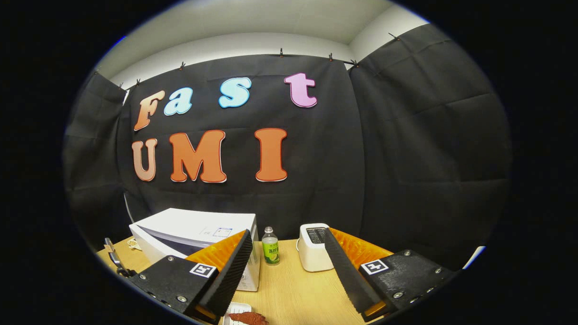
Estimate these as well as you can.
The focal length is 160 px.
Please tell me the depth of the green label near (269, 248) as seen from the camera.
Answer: Approx. 44.2 centimeters.
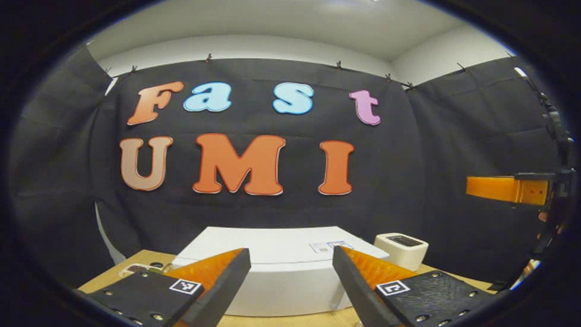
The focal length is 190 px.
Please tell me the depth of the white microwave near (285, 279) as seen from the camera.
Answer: Approx. 26.2 centimeters.
